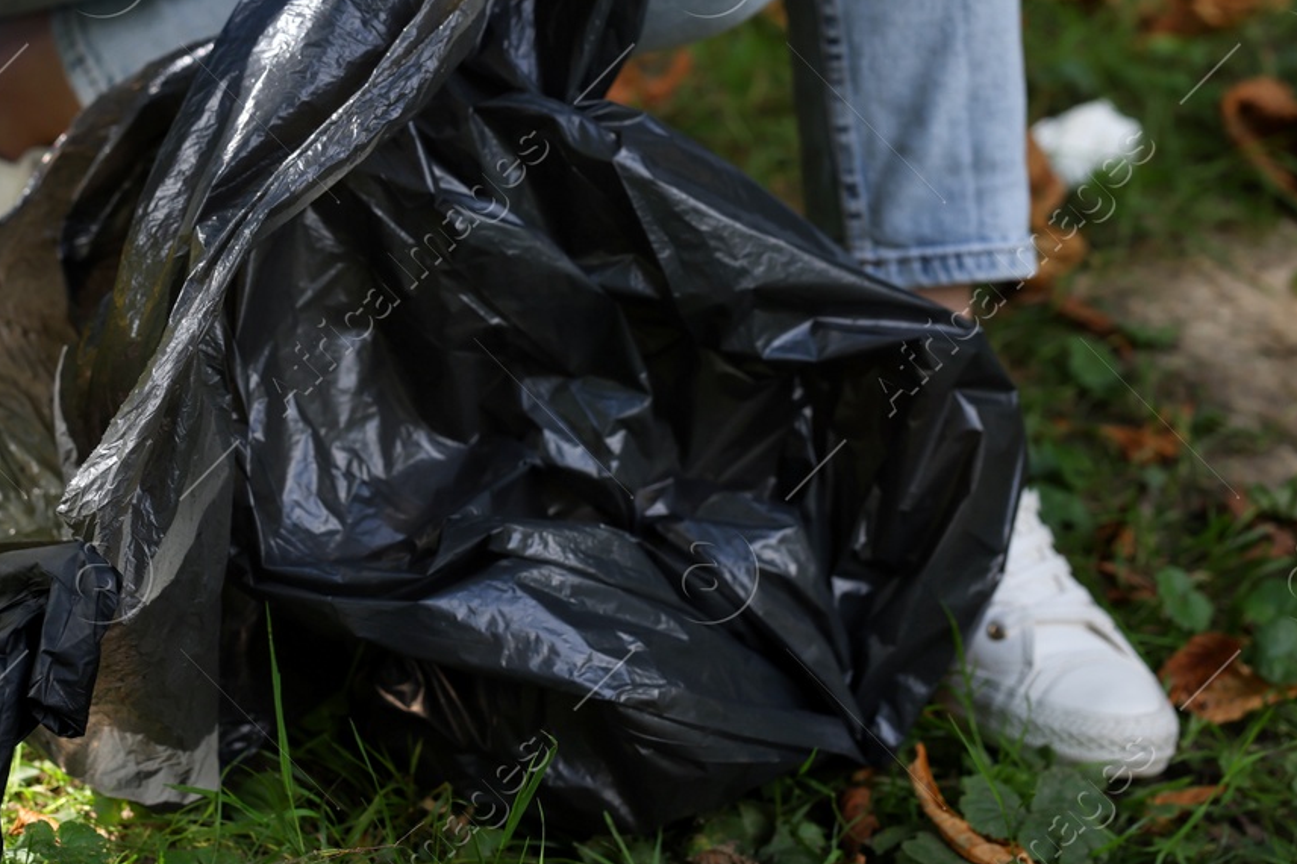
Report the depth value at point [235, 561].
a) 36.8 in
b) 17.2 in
a)
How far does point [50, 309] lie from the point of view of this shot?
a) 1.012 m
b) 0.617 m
a)
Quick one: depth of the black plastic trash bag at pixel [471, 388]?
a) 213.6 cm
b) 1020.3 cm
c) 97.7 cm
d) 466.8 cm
c)
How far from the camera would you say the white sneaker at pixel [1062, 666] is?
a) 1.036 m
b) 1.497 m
a)
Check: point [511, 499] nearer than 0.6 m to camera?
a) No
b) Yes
a)
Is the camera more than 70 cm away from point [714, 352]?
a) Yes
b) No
a)
